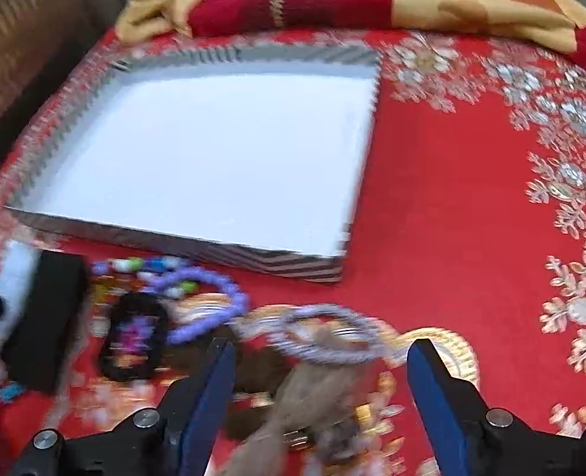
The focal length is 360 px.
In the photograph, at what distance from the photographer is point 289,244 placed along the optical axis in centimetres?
24.2

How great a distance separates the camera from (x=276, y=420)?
0.528 feet

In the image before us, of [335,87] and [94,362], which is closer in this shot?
[94,362]

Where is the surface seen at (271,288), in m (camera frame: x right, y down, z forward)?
(-0.014, 0.032, 0.230)

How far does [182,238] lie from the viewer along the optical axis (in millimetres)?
216

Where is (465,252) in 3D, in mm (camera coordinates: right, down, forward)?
(114, 9, 222)

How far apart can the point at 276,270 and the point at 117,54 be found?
0.493 metres

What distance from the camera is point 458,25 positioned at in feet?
1.157

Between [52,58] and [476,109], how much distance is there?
0.730 metres

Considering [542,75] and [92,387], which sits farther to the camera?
[542,75]

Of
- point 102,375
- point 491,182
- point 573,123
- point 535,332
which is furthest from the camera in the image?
point 573,123

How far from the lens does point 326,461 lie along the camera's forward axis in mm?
170

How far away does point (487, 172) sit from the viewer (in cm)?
25.5

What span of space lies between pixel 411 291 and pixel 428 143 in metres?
0.134

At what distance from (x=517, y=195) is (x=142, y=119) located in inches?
14.34

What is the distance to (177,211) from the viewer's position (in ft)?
0.902

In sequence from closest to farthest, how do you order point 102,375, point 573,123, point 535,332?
1. point 535,332
2. point 102,375
3. point 573,123

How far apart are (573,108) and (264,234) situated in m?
0.346

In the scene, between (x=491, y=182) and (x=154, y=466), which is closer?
(x=154, y=466)

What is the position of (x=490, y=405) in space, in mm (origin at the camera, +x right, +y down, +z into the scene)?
(112, 95, 169)

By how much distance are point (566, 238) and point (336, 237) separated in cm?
17.4

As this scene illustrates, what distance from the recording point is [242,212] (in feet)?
0.865

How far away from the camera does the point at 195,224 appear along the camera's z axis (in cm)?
26.6
